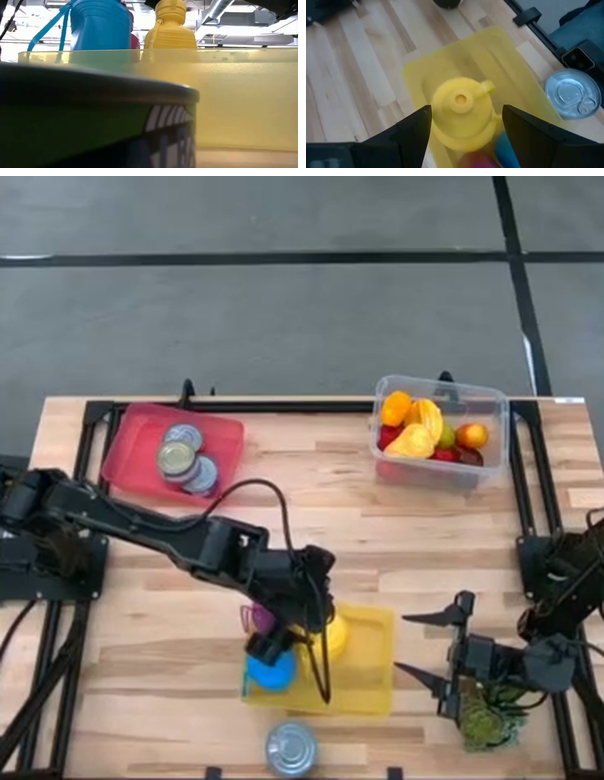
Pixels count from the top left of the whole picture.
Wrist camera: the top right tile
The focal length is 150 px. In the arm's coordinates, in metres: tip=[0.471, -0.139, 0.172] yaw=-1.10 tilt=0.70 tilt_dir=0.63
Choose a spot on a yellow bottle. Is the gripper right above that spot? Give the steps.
Yellow bottle: at (462, 112)
Spot straight below the gripper: (469, 111)
Error right in the picture ≈ -0.005 m
Error up in the picture ≈ -0.001 m
Picture right, in the arm's axes = (cos(yaw), sin(yaw)) = (cos(-1.10), sin(-1.10)) = (0.454, -0.891)
Picture up, in the arm's axes = (-sin(yaw), cos(yaw)) = (0.891, 0.454)
Move = error right × picture right + error up × picture up = -0.005 × (0.454, -0.891) + (-0.001) × (0.891, 0.454) = (-0.003, 0.004) m
Target = tip + move = (0.471, -0.139) + (-0.003, 0.004) = (0.468, -0.135) m
Distance to move = √((-0.003)² + 0.004²) = 0.005 m
Lined up (within 0.02 m)? 0.005 < 0.02, so yes
